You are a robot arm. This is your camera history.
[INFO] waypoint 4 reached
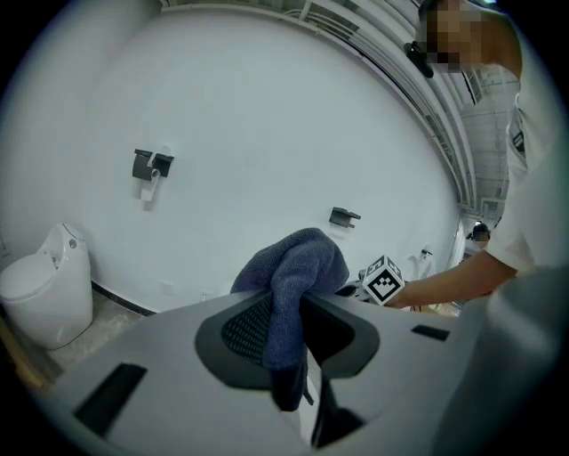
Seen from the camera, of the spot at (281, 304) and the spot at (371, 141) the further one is the spot at (371, 141).
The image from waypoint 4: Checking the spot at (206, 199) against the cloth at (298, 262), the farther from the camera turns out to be the spot at (206, 199).
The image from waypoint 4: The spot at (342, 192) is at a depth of 81.0 cm.
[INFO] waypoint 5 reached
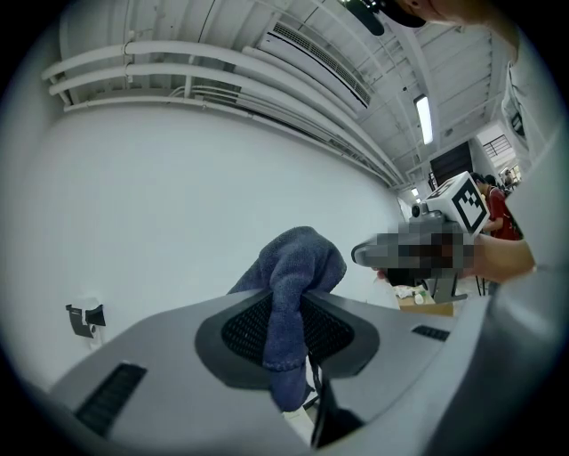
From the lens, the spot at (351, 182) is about 176.0 cm away.
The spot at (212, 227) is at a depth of 66.6 cm.
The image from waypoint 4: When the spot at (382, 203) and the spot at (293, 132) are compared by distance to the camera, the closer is the spot at (293, 132).
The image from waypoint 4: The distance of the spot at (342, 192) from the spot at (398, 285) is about 71.4 cm.
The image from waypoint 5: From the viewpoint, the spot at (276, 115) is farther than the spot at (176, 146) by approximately 46.8 cm.
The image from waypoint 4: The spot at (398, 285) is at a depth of 19.8 cm.
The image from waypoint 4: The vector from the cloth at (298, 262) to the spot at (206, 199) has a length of 66.8 cm.
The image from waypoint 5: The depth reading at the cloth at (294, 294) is 9.5 cm.
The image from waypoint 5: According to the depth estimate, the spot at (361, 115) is 144.5 cm from the camera.
